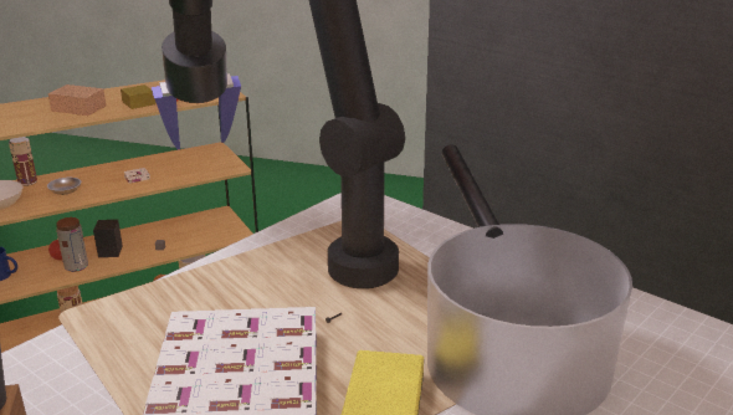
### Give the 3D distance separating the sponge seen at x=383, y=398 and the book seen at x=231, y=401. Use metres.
roughly 0.142 meters

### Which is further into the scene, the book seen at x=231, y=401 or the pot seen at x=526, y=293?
Probably the pot.

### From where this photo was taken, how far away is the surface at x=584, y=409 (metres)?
0.771 meters.

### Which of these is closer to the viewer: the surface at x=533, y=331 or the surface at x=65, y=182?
Pretty sure it's the surface at x=533, y=331.

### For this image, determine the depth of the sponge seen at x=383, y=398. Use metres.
It's 0.762 meters away.

